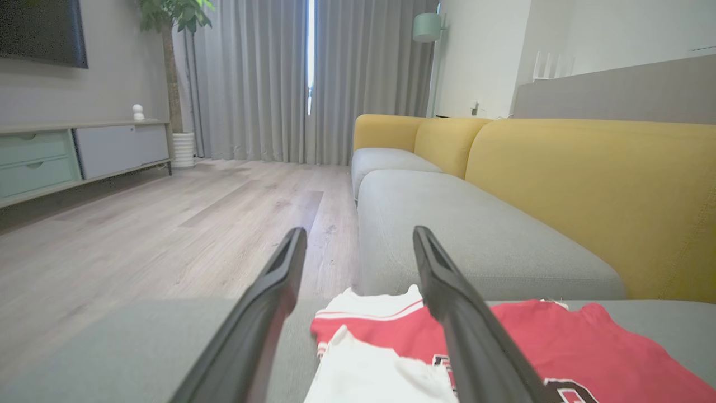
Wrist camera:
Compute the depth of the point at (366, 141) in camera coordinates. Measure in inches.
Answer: 107.2
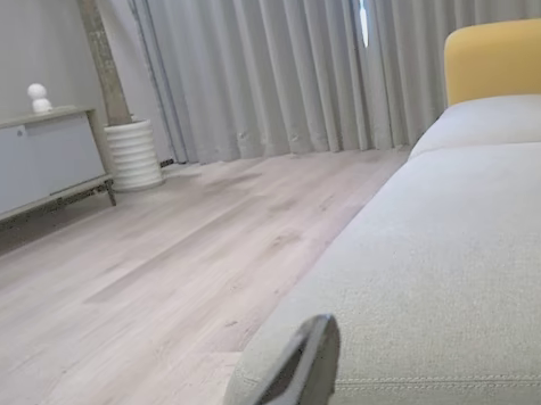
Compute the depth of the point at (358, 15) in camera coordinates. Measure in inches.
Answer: 139.0
